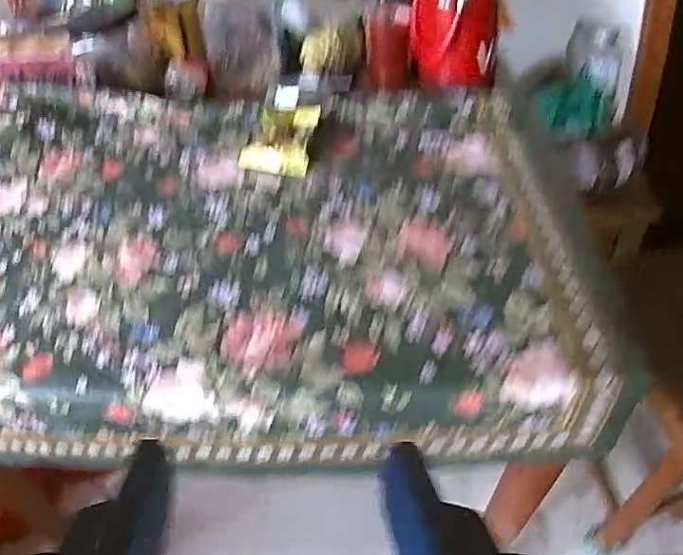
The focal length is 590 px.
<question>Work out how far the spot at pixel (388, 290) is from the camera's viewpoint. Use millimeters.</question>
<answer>It's roughly 467 millimeters from the lens.</answer>
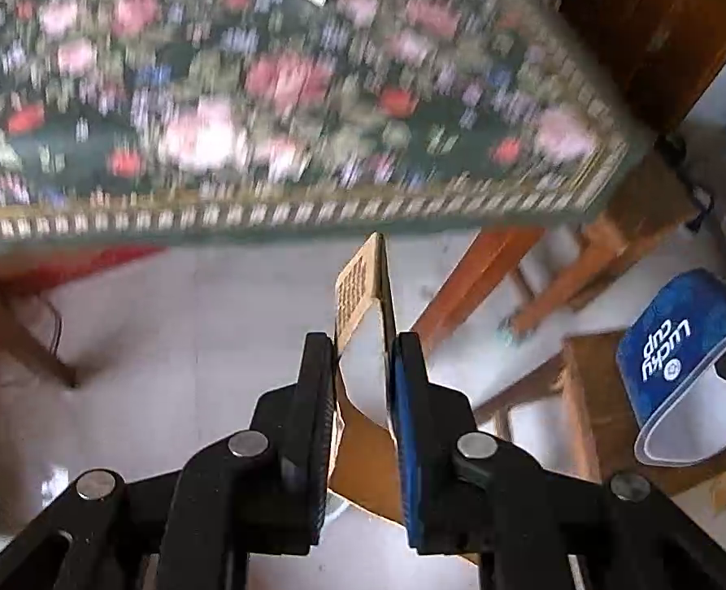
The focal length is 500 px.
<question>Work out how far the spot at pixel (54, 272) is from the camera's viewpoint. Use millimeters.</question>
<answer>It's roughly 892 millimeters from the lens.</answer>
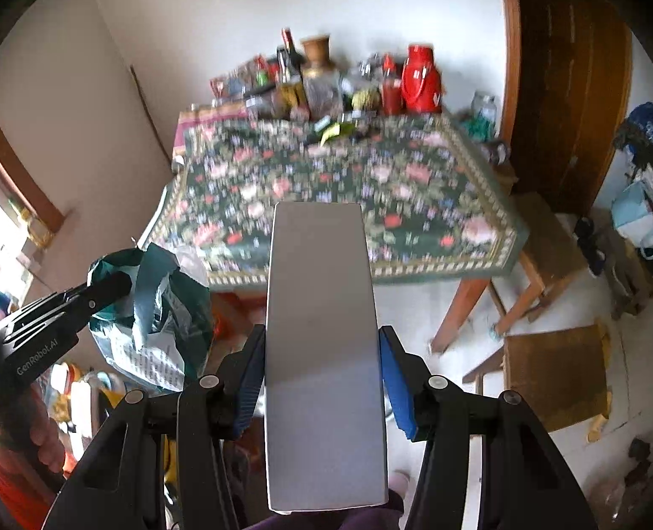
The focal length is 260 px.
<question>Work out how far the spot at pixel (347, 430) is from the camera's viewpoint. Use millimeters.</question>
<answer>It's roughly 88 millimeters from the lens.</answer>
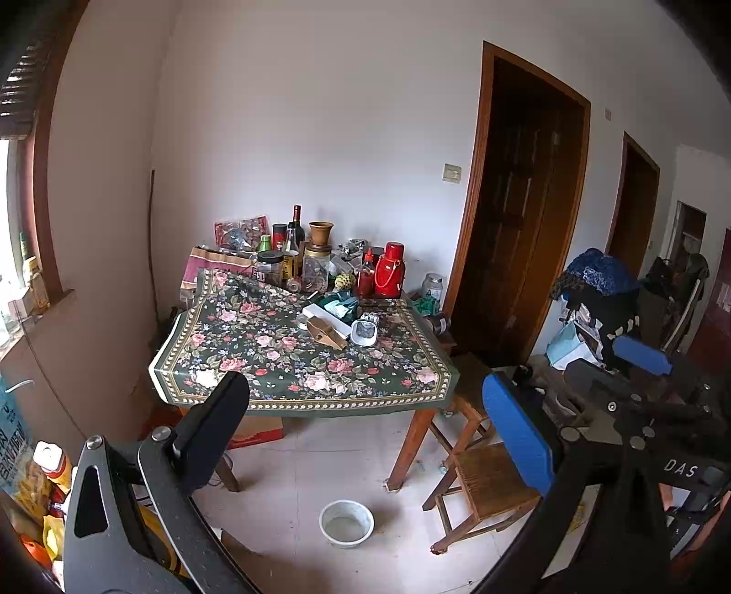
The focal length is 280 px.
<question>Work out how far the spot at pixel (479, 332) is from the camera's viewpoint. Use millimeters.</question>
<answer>It's roughly 2310 millimeters from the lens.</answer>
